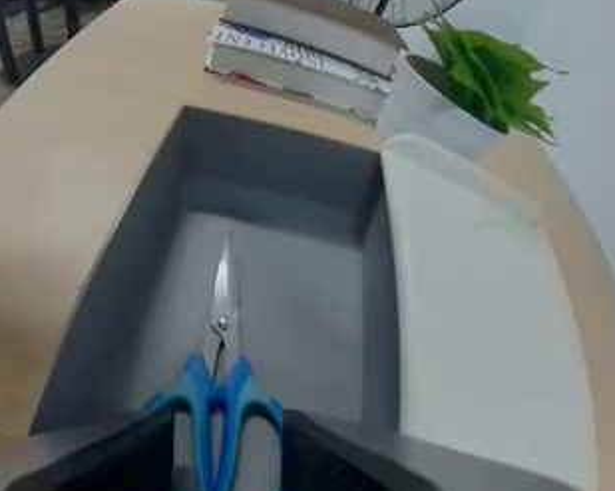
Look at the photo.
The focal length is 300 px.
(1) Say whether the open grey box near x=297, y=263 is located less than 4 inches from the camera that shot this. True or false?
Solution: False
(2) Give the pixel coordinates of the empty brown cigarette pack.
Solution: Not found
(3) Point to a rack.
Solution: Rack not found
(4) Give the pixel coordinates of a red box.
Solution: Not in this picture
